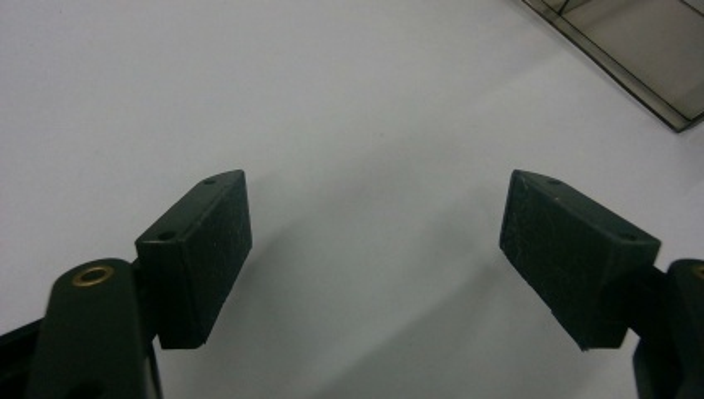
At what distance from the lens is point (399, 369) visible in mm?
91

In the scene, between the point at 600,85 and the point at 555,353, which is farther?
the point at 600,85

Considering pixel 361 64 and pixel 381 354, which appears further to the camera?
pixel 361 64

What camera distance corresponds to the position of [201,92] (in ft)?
0.429

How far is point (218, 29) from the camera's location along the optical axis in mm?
146

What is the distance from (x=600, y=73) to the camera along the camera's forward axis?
5.57 inches

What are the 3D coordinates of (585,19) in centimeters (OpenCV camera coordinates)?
(10.3, -7.9, 15.6)

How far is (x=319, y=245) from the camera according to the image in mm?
106

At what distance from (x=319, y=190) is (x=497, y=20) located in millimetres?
111

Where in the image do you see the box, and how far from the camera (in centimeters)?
(640, 68), 14.3 centimeters

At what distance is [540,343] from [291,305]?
67 mm

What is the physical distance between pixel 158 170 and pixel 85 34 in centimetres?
7.7

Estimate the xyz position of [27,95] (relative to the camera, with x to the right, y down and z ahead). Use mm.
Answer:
(-115, -37, 127)

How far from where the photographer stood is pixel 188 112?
12.6 centimetres

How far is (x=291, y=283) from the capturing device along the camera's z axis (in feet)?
0.329

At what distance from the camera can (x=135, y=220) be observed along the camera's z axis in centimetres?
10.7

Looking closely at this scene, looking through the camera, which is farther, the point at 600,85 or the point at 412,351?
the point at 600,85

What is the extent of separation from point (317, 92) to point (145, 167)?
2.51 inches
